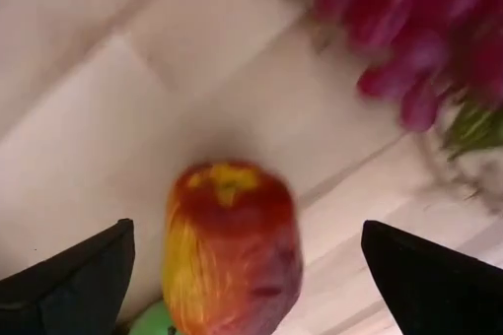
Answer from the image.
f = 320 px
How far left or right of the fingertips is the red-yellow apple near column 232, row 252?
Looks like 0.3 inches left.
What's the along-axis gap between the gripper tips and the red-yellow apple near column 232, row 252?
0.5 inches more.
